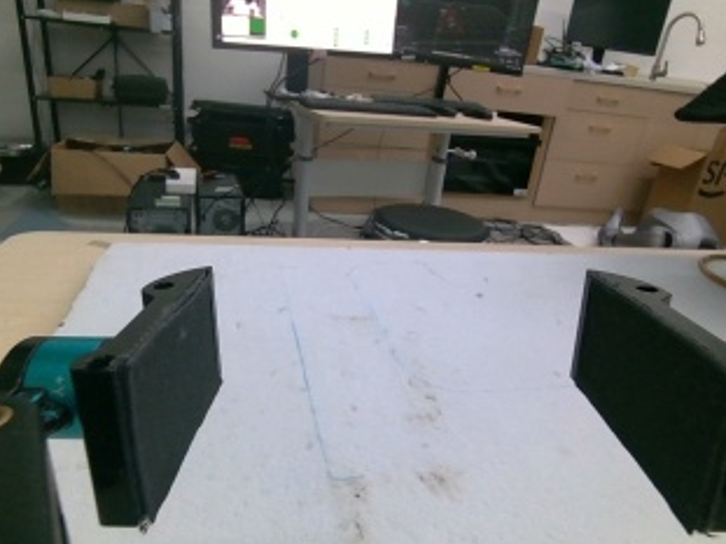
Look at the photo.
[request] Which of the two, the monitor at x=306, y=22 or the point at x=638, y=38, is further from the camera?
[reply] Probably the point at x=638, y=38.
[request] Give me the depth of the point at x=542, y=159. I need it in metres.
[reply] It's roughly 2.864 metres from the lens.
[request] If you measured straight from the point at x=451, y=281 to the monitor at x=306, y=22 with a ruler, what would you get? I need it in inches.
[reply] Close to 57.3 inches.
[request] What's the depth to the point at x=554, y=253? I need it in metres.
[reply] Around 0.492 metres.
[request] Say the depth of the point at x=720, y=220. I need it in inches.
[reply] About 110.5 inches from the camera.
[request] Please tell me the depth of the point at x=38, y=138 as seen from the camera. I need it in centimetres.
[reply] 254.9 centimetres.
